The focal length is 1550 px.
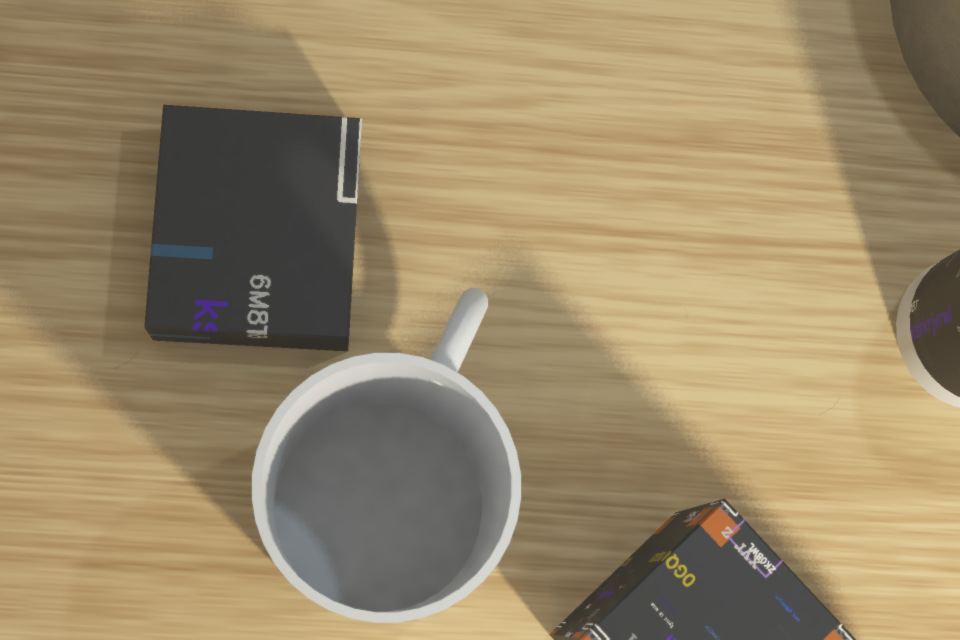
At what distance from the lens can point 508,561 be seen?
0.58 m

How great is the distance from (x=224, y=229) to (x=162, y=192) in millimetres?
26

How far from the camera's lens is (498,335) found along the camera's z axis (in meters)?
0.60

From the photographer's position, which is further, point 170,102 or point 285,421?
point 170,102

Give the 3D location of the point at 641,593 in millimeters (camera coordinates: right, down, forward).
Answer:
(53, 89, 506)

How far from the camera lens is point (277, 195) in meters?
0.57

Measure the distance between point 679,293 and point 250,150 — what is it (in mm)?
174

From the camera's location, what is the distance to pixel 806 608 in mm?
510

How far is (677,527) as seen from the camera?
547mm

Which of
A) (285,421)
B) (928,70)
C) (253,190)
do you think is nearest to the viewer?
(285,421)

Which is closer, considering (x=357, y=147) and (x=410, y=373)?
(x=410, y=373)

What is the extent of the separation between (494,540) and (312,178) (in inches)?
6.22

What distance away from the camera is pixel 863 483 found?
1.965 ft

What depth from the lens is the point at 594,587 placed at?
1.910ft

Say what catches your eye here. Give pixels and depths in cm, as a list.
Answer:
- mug (389, 481): 57.8 cm

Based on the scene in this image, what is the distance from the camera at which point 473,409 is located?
19.78 inches

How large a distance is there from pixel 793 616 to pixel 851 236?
6.90 inches

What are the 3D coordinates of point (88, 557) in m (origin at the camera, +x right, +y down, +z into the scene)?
(-0.143, 0.087, 0.567)
